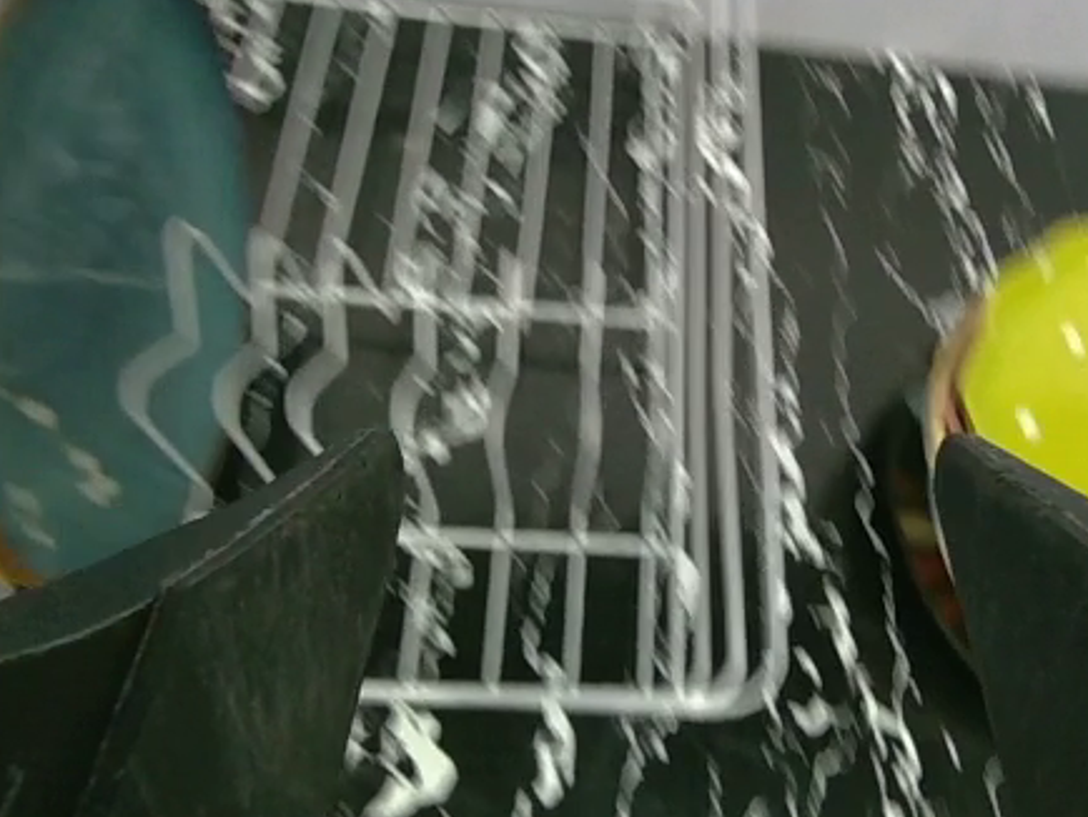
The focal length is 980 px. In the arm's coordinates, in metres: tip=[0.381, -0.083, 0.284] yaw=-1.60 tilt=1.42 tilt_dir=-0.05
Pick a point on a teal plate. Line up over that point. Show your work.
Teal plate: pixel (58, 254)
Going straight down, the gripper lands at: (547, 754)
Error right in the image ≈ -0.171 m
Error up in the image ≈ 0.116 m
Image right, in the arm's axes = (cos(yaw), sin(yaw)) = (cos(-1.60), sin(-1.60)) = (-0.029, -1.000)
Image up, in the arm's axes = (-sin(yaw), cos(yaw)) = (1.000, -0.029)
Move = error right × image right + error up × image up = -0.171 × (-0.029, -1.000) + 0.116 × (1.000, -0.029) = (0.121, 0.168) m
Goal = tip + move = (0.381, -0.083) + (0.121, 0.168) = (0.502, 0.085) m
Length of the move = √(0.121² + 0.168²) = 0.207 m
Lined up already (within 0.02 m)? 0.207 ≥ 0.02, so no
